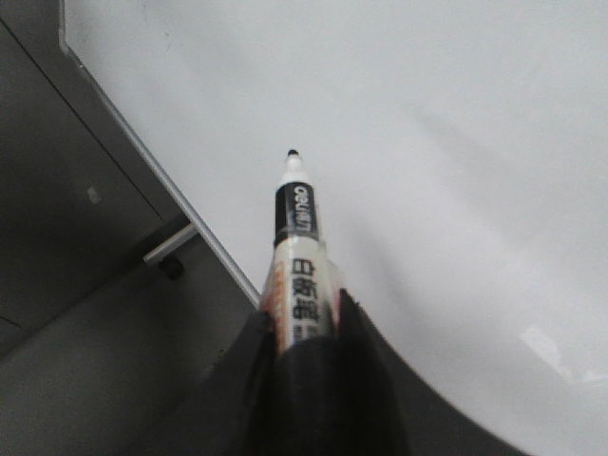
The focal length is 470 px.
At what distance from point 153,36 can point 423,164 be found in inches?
13.41

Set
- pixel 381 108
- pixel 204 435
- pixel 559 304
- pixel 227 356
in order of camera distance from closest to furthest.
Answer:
1. pixel 204 435
2. pixel 227 356
3. pixel 559 304
4. pixel 381 108

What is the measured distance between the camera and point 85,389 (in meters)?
1.134

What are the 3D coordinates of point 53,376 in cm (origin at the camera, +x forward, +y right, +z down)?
(116.4, -60.9, 39.3)

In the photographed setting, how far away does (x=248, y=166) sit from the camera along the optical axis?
41.2 centimetres

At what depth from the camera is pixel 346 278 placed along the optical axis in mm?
350

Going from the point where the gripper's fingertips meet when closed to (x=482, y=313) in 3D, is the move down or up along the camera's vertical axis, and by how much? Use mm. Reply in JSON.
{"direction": "down", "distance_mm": 23}

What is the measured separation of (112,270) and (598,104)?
46.26 inches

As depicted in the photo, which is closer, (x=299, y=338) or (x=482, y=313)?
(x=299, y=338)

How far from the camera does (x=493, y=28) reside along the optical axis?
8.88 inches

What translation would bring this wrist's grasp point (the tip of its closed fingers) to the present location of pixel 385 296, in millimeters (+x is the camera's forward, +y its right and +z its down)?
(206, 55, 23)

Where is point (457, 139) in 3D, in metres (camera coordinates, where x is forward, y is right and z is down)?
(0.254, 0.085, -0.042)

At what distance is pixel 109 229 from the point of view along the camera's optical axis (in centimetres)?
108.0

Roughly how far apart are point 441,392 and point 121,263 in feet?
3.429

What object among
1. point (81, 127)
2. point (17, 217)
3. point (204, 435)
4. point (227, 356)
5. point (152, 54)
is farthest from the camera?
point (17, 217)

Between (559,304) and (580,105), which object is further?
(559,304)

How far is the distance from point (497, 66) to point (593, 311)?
0.407 feet

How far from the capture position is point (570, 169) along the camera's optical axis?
8.44 inches

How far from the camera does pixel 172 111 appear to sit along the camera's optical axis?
19.48 inches

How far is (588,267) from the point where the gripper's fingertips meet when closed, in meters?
0.165

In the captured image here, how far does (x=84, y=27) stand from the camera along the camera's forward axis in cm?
62.2

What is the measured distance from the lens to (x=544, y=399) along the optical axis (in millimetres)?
249

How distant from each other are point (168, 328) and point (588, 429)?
107.9 cm

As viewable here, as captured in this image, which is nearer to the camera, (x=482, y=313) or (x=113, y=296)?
(x=482, y=313)

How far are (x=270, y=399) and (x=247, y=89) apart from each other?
338mm

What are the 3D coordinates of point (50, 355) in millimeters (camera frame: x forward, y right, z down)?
(1194, -632, 351)

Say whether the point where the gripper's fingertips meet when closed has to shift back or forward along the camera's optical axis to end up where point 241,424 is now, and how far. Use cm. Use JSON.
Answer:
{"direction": "back", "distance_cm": 4.8}
